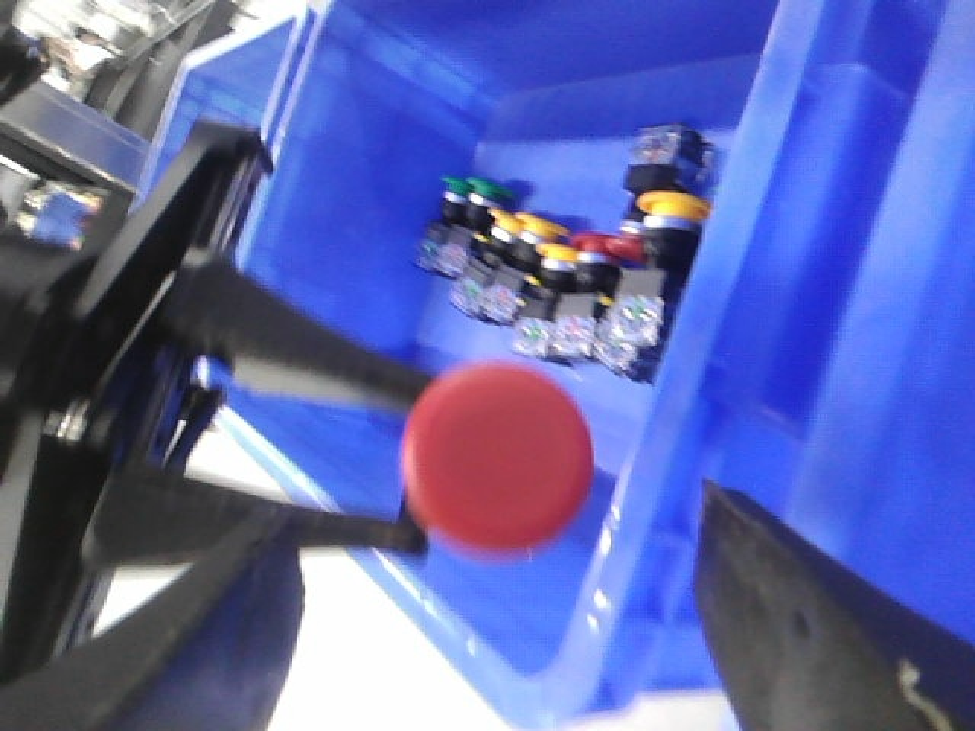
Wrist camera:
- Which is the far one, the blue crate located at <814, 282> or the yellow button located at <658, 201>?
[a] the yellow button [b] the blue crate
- a
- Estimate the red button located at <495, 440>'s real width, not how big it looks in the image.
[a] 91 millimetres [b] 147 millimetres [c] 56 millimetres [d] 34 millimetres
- d
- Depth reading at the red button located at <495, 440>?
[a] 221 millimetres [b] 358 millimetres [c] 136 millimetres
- c
